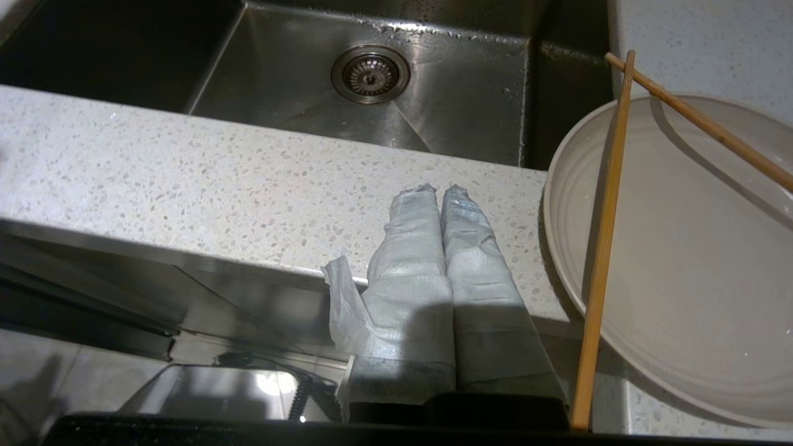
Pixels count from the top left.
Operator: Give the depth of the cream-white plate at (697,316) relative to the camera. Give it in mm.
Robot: 213 mm.
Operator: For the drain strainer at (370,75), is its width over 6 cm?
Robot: Yes.
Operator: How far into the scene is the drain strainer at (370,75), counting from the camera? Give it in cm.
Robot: 59.5 cm.
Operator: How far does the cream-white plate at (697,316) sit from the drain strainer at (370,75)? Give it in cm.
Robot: 51.1 cm.
